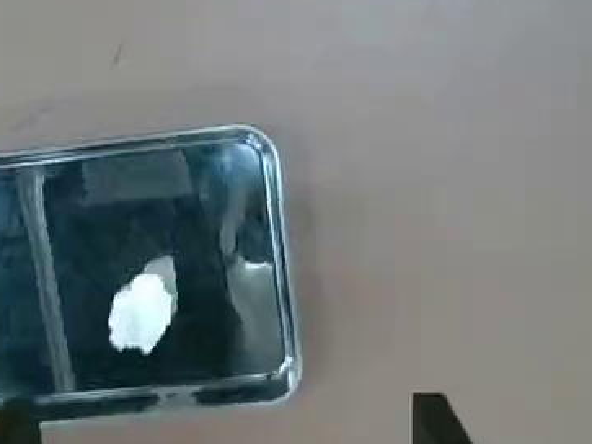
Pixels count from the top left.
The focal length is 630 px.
Operator: Along the image's horizontal axis, which side of the jaws does the metal tray @ (33, 239) fall on?
(A) left (B) right
Robot: A
Operator: Tell me the move, in the camera's own directions (left/right, up/down, forward/back), that brings the white scrap @ (145, 304) to where the metal tray @ (33, 239) is.
(A) right 8 cm, up 5 cm and back 0 cm (B) left 8 cm, up 5 cm and back 0 cm (C) right 8 cm, down 5 cm and back 0 cm (D) left 8 cm, down 5 cm and back 0 cm
Robot: B
